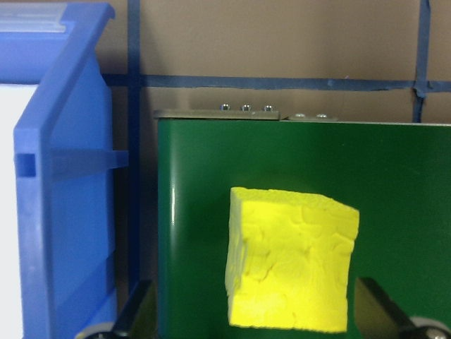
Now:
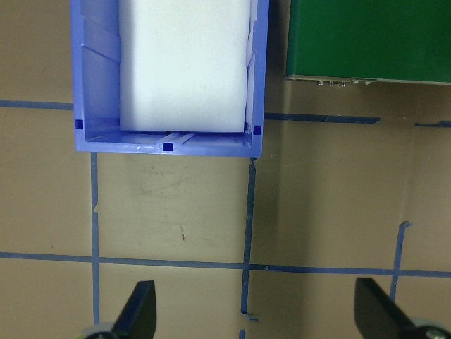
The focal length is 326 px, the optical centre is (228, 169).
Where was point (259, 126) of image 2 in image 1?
out of view
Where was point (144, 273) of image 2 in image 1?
out of view
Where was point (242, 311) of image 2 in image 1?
out of view
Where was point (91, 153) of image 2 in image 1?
out of view
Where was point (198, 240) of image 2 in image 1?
out of view
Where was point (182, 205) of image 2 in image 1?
out of view
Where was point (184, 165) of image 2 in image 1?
out of view
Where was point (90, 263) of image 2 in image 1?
out of view
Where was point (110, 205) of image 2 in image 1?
out of view
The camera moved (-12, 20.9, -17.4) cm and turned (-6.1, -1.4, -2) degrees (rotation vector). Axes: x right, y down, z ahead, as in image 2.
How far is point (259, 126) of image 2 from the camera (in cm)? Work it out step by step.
Match in image 1: out of view, so can't triangulate
Depth ≈ 34.7 cm
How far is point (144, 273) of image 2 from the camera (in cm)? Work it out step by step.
Match in image 1: out of view, so can't triangulate
Depth ≈ 52.6 cm
